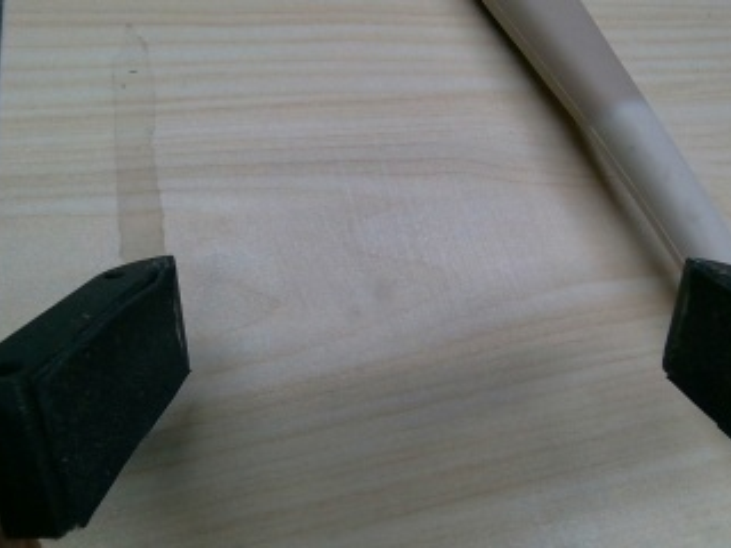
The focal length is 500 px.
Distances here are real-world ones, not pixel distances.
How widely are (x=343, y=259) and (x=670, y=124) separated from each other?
0.359ft

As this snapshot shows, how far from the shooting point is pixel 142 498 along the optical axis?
0.099 m

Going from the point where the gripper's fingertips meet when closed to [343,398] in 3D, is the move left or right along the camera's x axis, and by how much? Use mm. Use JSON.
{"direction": "left", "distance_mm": 20}

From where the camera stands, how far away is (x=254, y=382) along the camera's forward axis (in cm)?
10.9

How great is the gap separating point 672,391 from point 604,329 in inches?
0.87

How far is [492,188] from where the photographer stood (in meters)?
0.131

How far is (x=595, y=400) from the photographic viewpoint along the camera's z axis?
115 mm

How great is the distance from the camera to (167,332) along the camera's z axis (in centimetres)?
8.3

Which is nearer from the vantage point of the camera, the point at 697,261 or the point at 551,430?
the point at 697,261

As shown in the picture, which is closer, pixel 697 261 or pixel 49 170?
pixel 697 261

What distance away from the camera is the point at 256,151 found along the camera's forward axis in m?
0.127

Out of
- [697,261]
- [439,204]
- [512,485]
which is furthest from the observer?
[439,204]

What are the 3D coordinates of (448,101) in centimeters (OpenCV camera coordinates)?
(2.4, -4.9, 13.9)

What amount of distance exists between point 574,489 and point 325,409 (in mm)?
58

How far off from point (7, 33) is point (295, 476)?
13.2 centimetres

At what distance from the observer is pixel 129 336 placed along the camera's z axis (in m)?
0.074

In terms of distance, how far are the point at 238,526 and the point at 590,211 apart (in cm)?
11.4

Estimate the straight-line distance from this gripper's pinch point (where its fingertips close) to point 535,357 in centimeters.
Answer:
3.2

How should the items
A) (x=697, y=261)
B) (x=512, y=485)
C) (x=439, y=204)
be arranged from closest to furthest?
1. (x=697, y=261)
2. (x=512, y=485)
3. (x=439, y=204)

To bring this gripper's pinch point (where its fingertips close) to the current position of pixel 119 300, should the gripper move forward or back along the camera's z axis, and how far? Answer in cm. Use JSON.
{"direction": "back", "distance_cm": 3.7}

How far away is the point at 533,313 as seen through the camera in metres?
0.121

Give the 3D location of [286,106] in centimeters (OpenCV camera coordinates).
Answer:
(-2.1, -4.4, 13.3)

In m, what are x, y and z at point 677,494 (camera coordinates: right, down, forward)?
(0.072, 0.051, 0.110)

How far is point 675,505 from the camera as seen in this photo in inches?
4.28

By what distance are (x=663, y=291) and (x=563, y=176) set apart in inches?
1.59

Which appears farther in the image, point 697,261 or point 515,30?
point 515,30

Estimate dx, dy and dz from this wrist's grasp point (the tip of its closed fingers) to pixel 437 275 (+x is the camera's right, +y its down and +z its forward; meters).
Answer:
(0.002, -0.002, 0.010)
